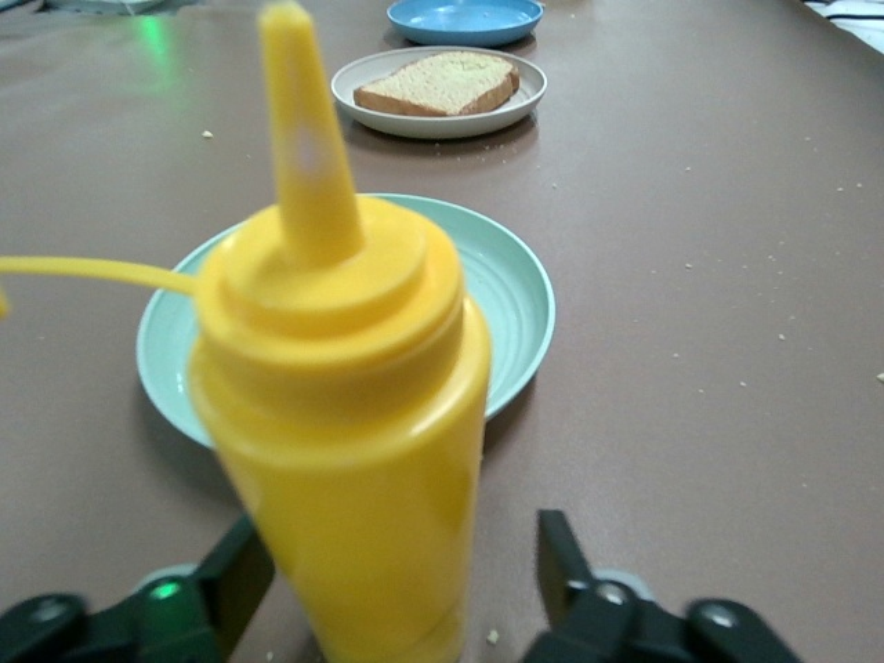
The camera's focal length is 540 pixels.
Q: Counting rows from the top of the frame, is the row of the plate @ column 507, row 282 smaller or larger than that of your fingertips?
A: The row number is smaller for the plate @ column 507, row 282.
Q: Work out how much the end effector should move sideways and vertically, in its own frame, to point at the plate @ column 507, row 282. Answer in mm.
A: The sideways and vertical offset from the gripper's axis to the plate @ column 507, row 282 is 46 millimeters to the right and 72 millimeters up.
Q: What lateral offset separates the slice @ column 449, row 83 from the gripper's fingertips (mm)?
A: Centering the tool tip on the slice @ column 449, row 83 calls for a sideways translation of 18 millimeters to the right.
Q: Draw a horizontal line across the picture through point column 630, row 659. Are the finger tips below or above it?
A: The finger tips appear above point column 630, row 659 in the picture.
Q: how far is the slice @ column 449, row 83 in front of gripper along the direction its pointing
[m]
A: In the gripper's forward direction, the gap from the tips to the slice @ column 449, row 83 measures 0.359 meters.
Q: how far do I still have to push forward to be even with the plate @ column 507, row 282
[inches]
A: The gripper's remaining advance to be level with the plate @ column 507, row 282 is 5.4 inches.
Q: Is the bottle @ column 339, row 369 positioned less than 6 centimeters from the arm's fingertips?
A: Nope
